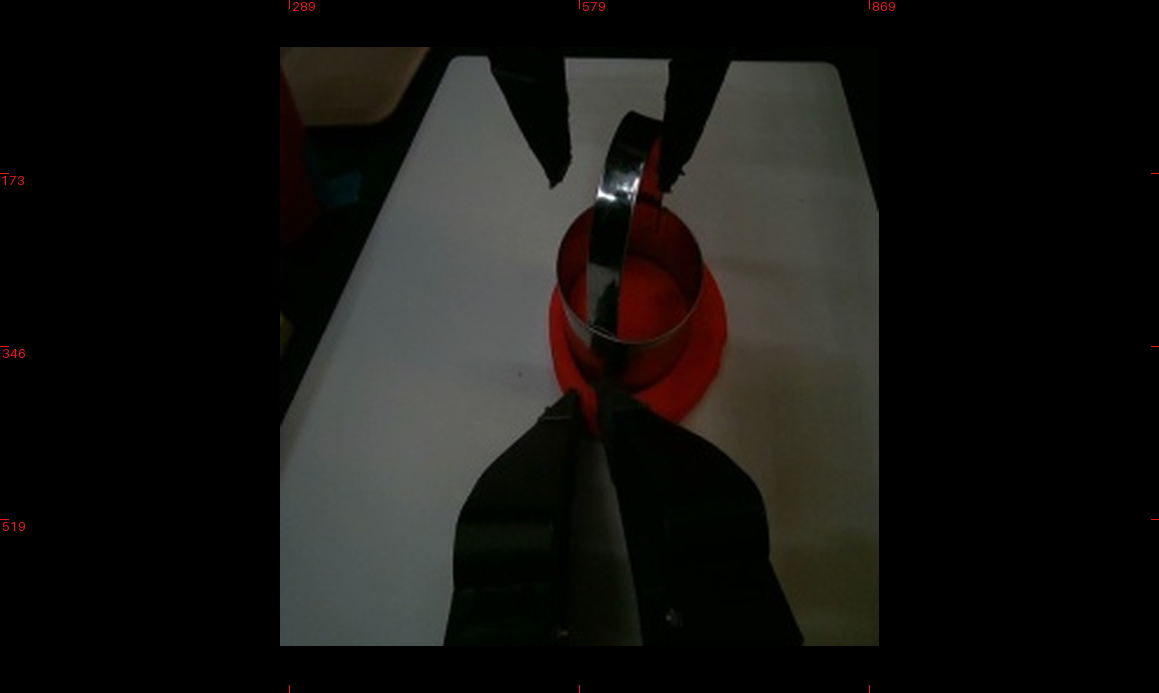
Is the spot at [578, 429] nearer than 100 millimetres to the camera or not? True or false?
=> False
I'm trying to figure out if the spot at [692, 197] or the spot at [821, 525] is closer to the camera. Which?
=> It looks like the spot at [821, 525] is nearer.
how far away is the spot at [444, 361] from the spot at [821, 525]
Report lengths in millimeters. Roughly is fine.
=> It's about 160 millimetres.
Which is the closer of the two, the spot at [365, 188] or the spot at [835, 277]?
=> Closer: the spot at [835, 277]
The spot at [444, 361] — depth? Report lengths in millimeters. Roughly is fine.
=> Estimated at 168 millimetres.
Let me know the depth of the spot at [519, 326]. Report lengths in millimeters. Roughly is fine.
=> Maybe 173 millimetres.
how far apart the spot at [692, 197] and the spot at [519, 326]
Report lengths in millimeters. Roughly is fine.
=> roughly 109 millimetres
